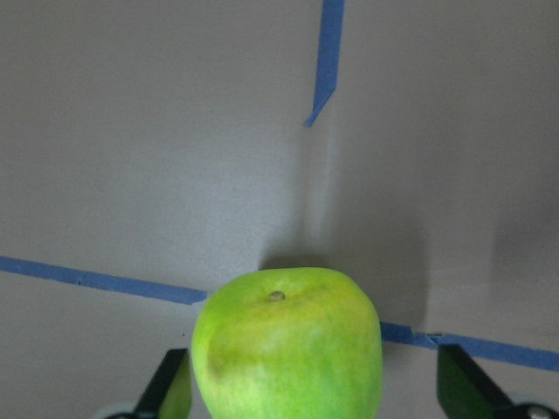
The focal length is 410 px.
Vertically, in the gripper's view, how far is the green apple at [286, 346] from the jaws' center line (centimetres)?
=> up: 0.9
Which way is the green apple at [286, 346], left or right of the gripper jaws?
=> left
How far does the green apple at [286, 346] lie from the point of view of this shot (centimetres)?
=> 14.7
